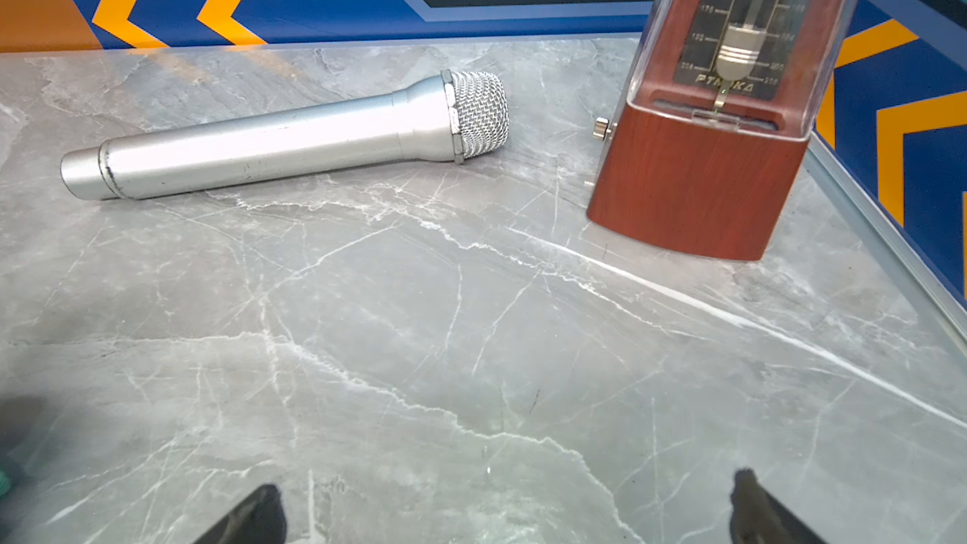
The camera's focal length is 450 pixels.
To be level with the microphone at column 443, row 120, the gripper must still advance 19 centimetres.
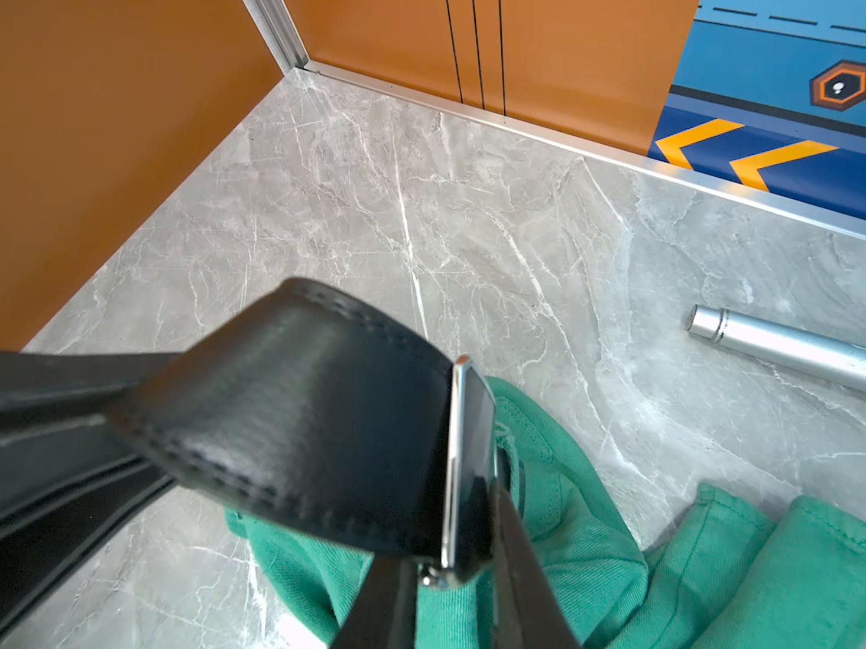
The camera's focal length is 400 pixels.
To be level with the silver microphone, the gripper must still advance 22 centimetres.
